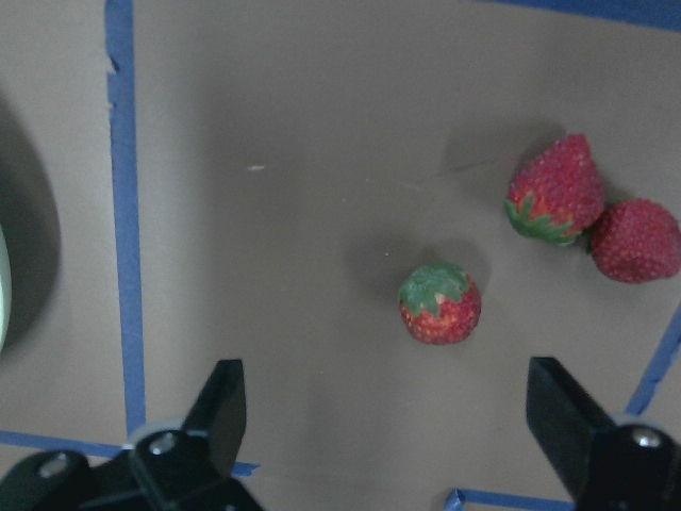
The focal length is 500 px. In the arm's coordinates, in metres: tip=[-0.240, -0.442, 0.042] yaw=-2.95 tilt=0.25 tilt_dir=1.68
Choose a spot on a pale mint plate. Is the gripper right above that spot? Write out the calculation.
Pale mint plate: at (5, 281)
Where the gripper would land: (380, 287)
Gap right in the picture ~ -0.141 m
Gap up in the picture ~ 0.017 m
Picture right, in the arm's axes = (cos(yaw), sin(yaw)) = (cos(-2.95), sin(-2.95)) = (-0.982, -0.190)
Picture up, in the arm's axes = (-sin(yaw), cos(yaw)) = (0.190, -0.982)
Move = gap right * picture right + gap up * picture up = -0.141 * (-0.982, -0.190) + 0.017 * (0.190, -0.982) = (0.142, 0.010) m
Target = tip + move = (-0.240, -0.442) + (0.142, 0.010) = (-0.098, -0.432) m
Length of the move = sqrt(0.142**2 + 0.010**2) = 0.142 m
Lined up (within 0.02 m)? 0.142 >= 0.02, so no
